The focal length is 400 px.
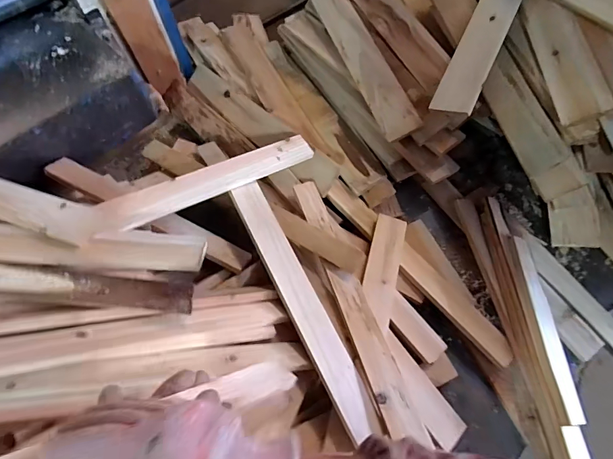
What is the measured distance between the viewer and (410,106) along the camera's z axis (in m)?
0.758

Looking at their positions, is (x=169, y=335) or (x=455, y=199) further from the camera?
(x=455, y=199)

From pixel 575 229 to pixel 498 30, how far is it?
408 mm

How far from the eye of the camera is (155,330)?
0.543 m

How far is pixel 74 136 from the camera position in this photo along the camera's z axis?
0.674 meters

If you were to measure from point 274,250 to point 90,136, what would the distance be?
0.376 meters

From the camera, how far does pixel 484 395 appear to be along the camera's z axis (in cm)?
66.1

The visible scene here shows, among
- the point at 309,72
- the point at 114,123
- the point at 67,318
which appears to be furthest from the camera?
the point at 309,72

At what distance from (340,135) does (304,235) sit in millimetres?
277

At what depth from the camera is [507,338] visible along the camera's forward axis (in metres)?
0.675

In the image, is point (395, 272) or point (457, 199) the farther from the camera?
point (457, 199)

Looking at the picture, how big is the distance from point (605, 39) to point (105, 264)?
846 millimetres

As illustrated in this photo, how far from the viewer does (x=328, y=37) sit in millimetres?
882

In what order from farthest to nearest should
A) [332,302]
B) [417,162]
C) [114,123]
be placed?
[417,162], [114,123], [332,302]

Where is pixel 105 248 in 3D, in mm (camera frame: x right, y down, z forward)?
(-263, 22, 549)

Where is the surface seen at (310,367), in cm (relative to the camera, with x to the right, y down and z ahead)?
(0.8, 20.0, 59.7)

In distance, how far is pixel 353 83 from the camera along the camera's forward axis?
831 mm

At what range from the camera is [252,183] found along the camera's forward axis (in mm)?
699

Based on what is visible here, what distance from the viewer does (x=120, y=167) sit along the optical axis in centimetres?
89.7

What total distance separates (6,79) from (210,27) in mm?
500

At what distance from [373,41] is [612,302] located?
0.705 meters

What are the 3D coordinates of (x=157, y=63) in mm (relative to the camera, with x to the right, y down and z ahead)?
(-321, -363, 864)

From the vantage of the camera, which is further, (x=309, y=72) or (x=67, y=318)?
(x=309, y=72)
